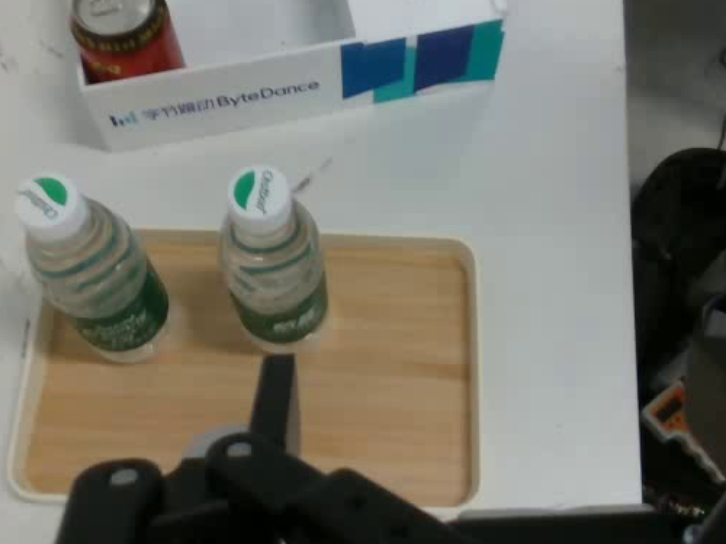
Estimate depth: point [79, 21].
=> roughly 22.1 inches
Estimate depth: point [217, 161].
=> roughly 25.8 inches
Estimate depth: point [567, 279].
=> roughly 24.5 inches
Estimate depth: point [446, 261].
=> roughly 24.5 inches
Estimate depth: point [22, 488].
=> roughly 21.6 inches
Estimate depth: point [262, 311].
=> roughly 19.8 inches
